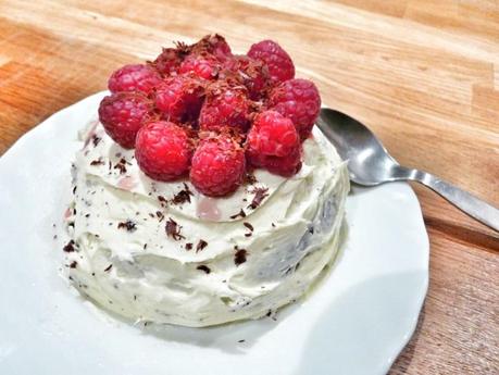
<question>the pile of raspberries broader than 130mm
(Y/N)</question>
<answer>N</answer>
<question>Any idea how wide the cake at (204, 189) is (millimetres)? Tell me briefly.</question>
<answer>Probably around 108mm.</answer>
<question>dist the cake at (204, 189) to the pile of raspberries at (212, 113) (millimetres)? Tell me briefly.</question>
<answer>About 28mm apart.</answer>
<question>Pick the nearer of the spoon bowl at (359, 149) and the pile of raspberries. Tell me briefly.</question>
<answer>The pile of raspberries, it seems.</answer>
